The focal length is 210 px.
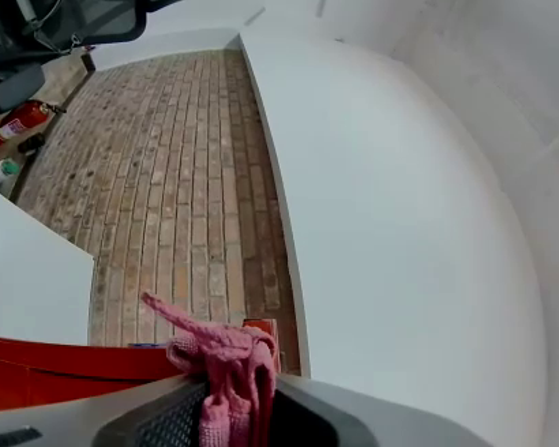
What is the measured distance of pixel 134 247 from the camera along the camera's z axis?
617 millimetres

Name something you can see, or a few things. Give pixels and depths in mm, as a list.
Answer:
- pink cloth (224, 390): 69 mm

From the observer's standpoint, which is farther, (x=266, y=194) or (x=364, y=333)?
(x=266, y=194)

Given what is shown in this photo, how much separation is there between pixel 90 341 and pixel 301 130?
1.14 m

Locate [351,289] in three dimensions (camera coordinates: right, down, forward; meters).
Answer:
(0.207, 0.178, 0.560)

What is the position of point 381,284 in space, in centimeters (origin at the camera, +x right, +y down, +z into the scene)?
(31.2, 16.9, 59.1)

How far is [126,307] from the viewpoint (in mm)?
509

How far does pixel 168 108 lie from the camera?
1058 mm

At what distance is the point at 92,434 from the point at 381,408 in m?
0.10

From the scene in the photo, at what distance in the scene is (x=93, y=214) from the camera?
0.65 meters

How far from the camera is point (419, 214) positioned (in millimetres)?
783

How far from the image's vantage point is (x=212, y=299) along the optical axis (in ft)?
1.94

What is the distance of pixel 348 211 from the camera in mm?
698

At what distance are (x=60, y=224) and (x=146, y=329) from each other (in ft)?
2.09

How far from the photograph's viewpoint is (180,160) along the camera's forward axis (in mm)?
857

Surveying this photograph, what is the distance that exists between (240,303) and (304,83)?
1.22m

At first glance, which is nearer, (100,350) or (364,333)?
(100,350)

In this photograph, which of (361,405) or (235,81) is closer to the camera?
(361,405)
